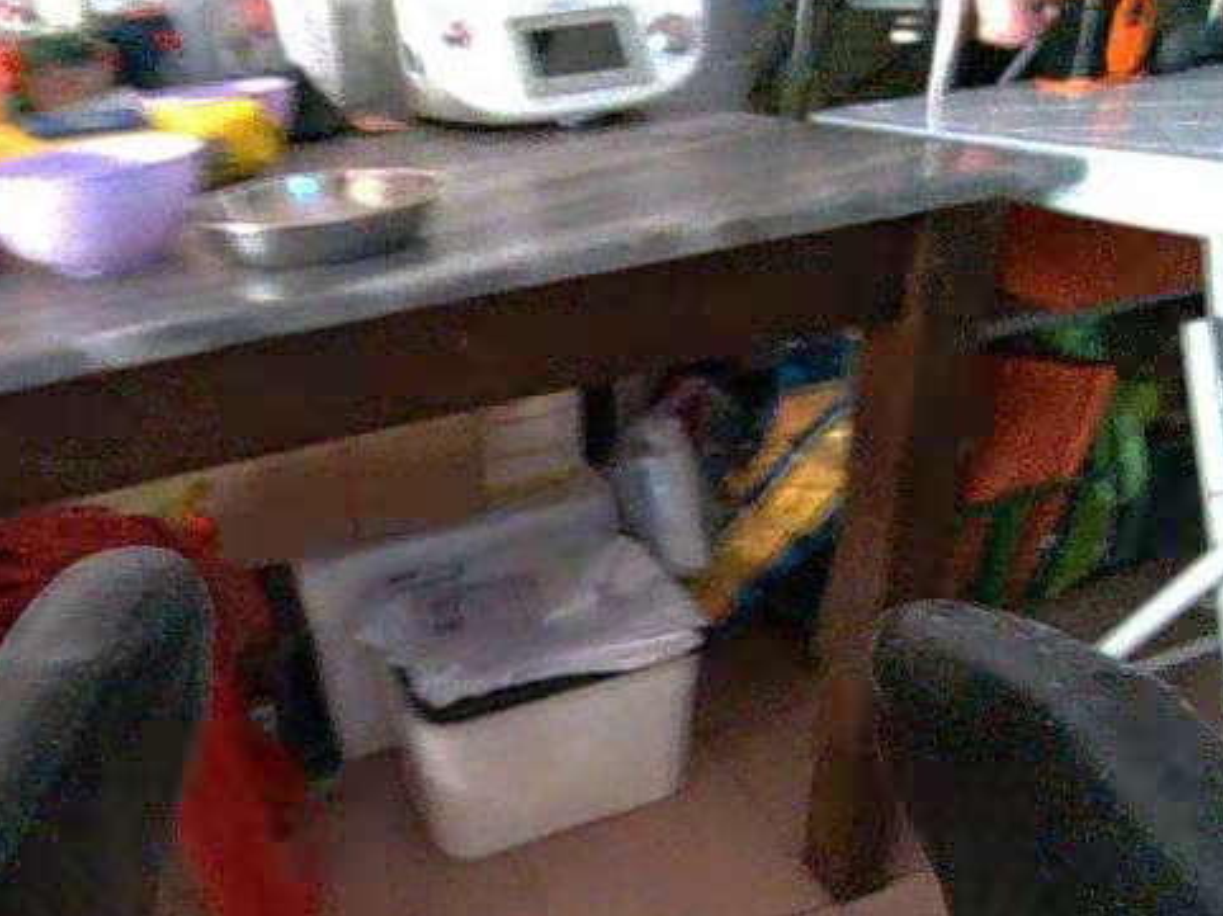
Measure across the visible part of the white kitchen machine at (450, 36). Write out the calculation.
Actual size ≈ 41.7 cm
Edges: (282, 36), (704, 36)
Size in pixels = 704 - 282 = 422 px
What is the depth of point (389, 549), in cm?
113.4
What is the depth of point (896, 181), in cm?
63.2
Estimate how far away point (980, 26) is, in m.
0.929
